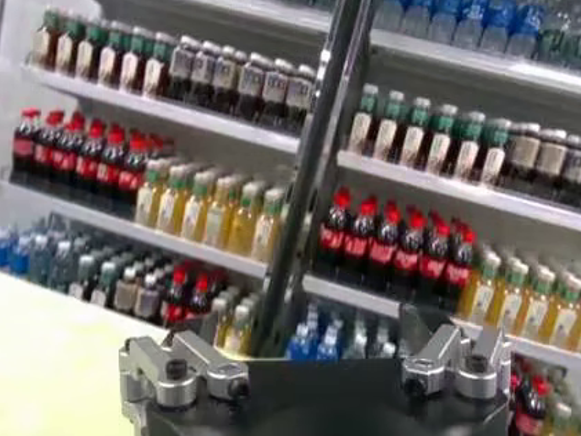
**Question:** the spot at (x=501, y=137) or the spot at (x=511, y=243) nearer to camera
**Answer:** The spot at (x=501, y=137).

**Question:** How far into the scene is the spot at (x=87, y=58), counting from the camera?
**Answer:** 1191 millimetres.

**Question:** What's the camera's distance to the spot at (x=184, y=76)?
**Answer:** 1163 millimetres.

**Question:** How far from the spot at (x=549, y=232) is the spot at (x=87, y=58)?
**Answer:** 1326 millimetres.

